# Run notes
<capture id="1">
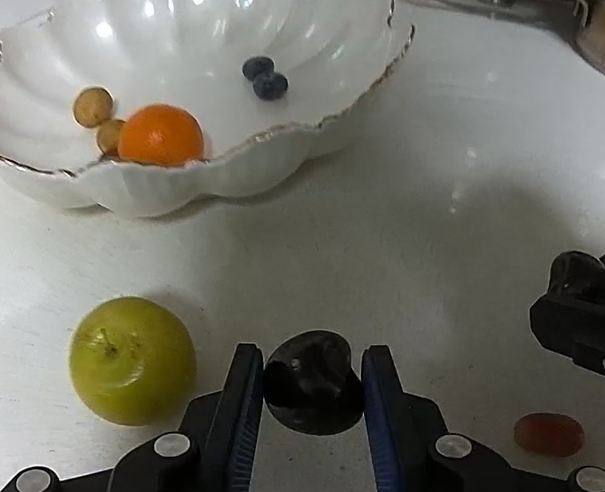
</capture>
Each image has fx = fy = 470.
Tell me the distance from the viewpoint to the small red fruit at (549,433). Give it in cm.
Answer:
15.4
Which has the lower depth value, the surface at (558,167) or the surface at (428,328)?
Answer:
surface at (428,328)
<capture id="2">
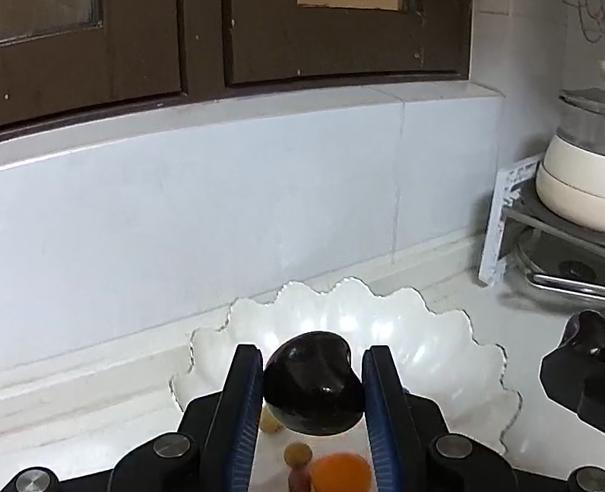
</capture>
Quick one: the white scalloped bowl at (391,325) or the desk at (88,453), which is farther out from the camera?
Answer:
white scalloped bowl
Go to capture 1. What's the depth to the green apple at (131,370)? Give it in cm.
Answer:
14.6
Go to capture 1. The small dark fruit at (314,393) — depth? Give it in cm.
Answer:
11.6
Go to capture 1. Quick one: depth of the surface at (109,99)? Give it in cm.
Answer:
28.4
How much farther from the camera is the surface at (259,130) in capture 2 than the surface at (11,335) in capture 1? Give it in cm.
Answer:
21.5
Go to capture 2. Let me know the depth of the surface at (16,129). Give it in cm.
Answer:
35.7
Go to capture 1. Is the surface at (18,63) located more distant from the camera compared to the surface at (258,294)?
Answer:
yes
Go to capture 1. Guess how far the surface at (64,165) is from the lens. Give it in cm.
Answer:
25.5
